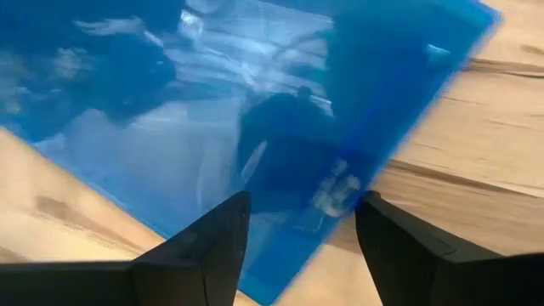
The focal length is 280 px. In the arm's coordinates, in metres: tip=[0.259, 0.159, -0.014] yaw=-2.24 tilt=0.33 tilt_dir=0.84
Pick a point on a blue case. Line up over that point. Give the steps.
Blue case: at (193, 101)
Going straight down, the gripper lands at: (305, 195)
Gap right in the picture ~ -0.051 m
Gap up in the picture ~ 0.035 m
Picture right, in the arm's axes = (cos(yaw), sin(yaw)) = (cos(-2.24), sin(-2.24)) = (-0.620, -0.784)
Picture up, in the arm's axes = (-sin(yaw), cos(yaw)) = (0.784, -0.620)
Move = gap right * picture right + gap up * picture up = -0.051 * (-0.620, -0.784) + 0.035 * (0.784, -0.620) = (0.059, 0.018) m
Goal = tip + move = (0.259, 0.159) + (0.059, 0.018) = (0.318, 0.177) m
Length of the move = sqrt(0.059**2 + 0.018**2) = 0.062 m
Lined up before the move (within 0.02 m)? 0.062 >= 0.02, so no
